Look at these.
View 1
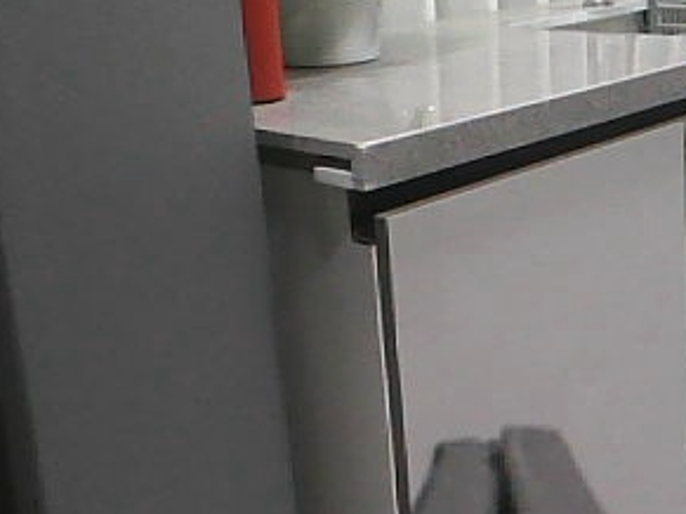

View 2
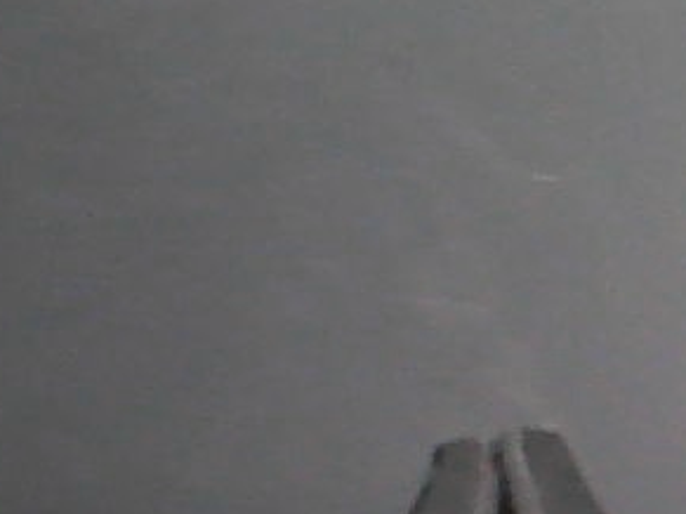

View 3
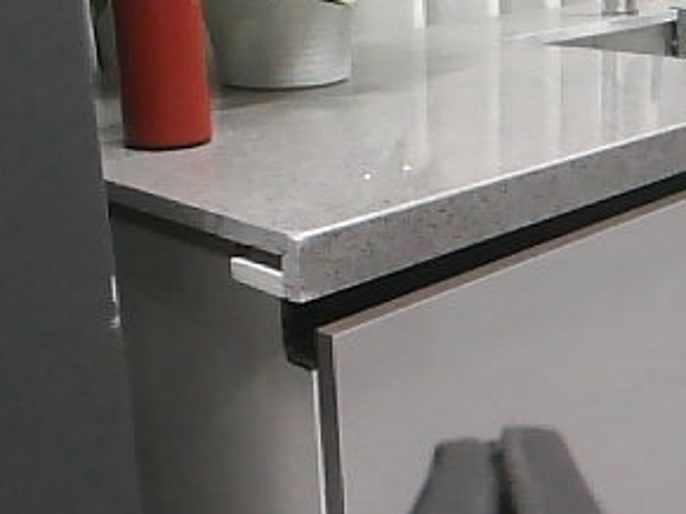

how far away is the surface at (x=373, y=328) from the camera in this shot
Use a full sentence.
The camera is separated from the surface at (x=373, y=328) by 0.747 metres.
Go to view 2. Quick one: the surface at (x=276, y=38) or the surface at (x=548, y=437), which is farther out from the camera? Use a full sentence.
Of the surface at (x=548, y=437) and the surface at (x=276, y=38), the more distant from the viewpoint is the surface at (x=276, y=38).
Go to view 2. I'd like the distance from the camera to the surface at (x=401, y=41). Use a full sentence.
The surface at (x=401, y=41) is at a depth of 0.338 metres.
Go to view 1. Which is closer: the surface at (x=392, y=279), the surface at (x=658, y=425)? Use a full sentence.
Between the surface at (x=392, y=279) and the surface at (x=658, y=425), the one closer to the camera is the surface at (x=392, y=279).
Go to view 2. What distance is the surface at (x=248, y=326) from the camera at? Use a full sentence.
The distance from the camera to the surface at (x=248, y=326) is 0.332 metres.
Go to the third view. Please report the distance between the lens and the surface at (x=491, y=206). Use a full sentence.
The camera is separated from the surface at (x=491, y=206) by 0.791 metres.
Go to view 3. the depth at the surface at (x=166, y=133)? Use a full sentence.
The scene depth at the surface at (x=166, y=133) is 0.932 metres.
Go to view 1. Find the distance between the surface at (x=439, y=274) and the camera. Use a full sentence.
The camera is separated from the surface at (x=439, y=274) by 1.068 metres.
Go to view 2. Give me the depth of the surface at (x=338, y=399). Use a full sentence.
The surface at (x=338, y=399) lies at roughly 0.352 metres from the camera.
